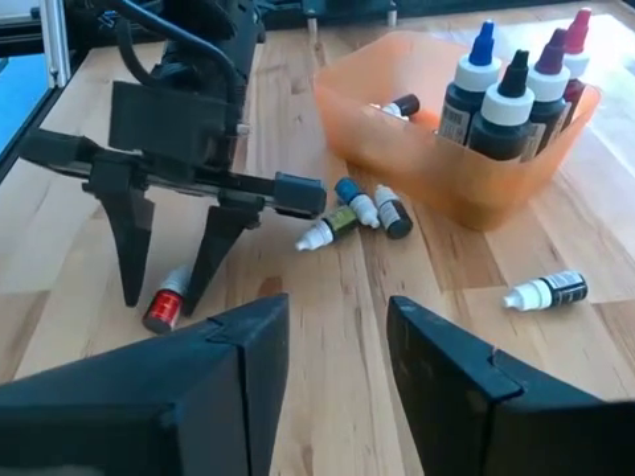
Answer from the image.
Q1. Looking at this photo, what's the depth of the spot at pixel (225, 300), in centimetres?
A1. The camera is 28.3 centimetres from the spot at pixel (225, 300).

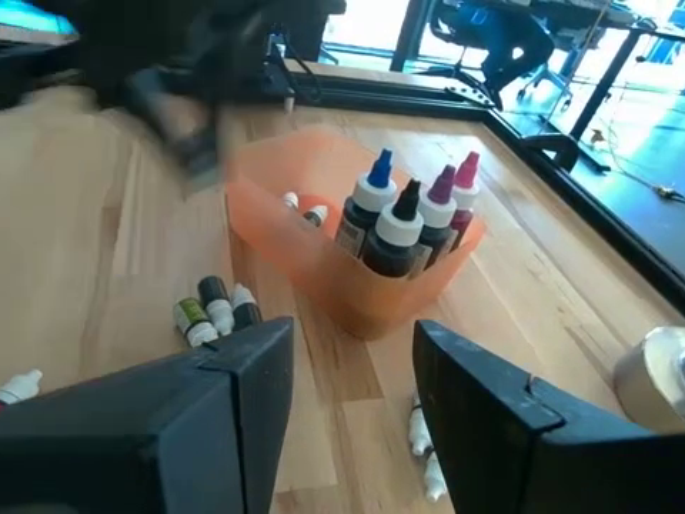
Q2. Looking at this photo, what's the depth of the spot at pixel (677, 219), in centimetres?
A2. The camera is 257.0 centimetres from the spot at pixel (677, 219).

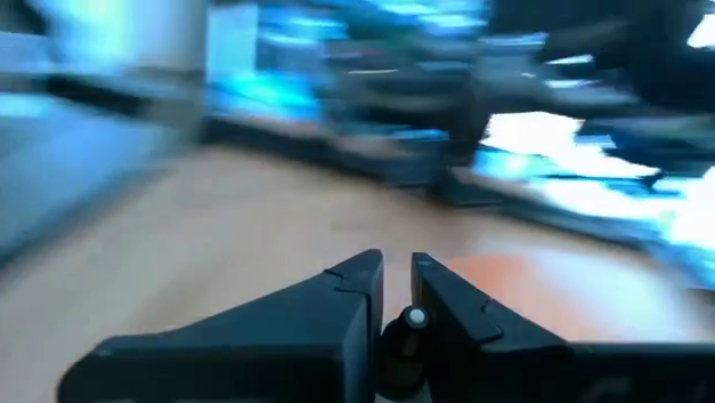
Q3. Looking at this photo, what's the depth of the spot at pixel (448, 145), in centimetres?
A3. The camera is 52.0 centimetres from the spot at pixel (448, 145).

